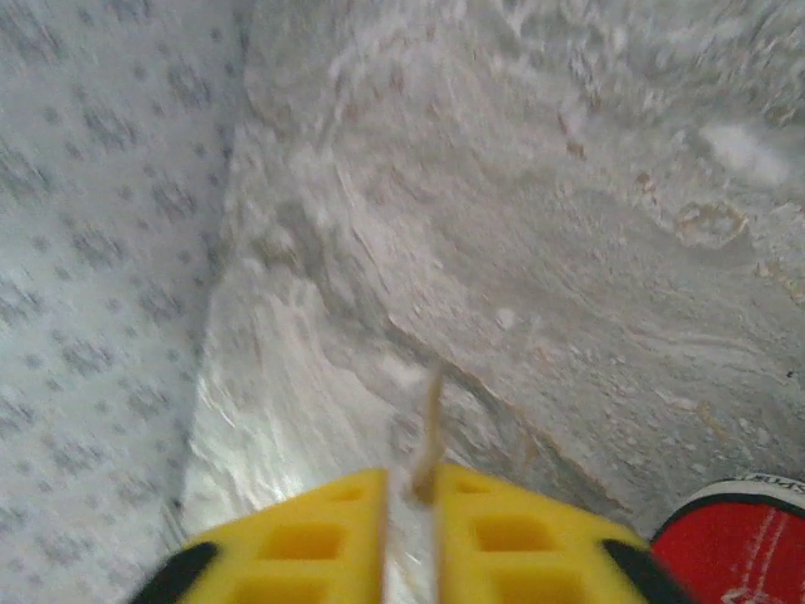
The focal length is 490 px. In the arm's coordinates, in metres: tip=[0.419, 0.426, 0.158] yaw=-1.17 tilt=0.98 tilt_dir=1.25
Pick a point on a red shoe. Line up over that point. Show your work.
Red shoe: pixel (731, 544)
Spot straight below the gripper: (675, 426)
Error right in the image ≈ 0.028 m
Error up in the image ≈ -0.025 m
Image right, in the arm's axes = (cos(yaw), sin(yaw)) = (cos(-1.17), sin(-1.17)) = (0.390, -0.921)
Image up, in the arm's axes = (-sin(yaw), cos(yaw)) = (0.921, 0.390)
Move = error right × image right + error up × image up = 0.028 × (0.390, -0.921) + (-0.025) × (0.921, 0.390) = (-0.012, -0.036) m
Goal = tip + move = (0.419, 0.426) + (-0.012, -0.036) = (0.407, 0.390) m
Distance to move = √((-0.012)² + (-0.036)²) = 0.038 m
Already lined up (within 0.02 m)? 0.038 ≥ 0.02, so no
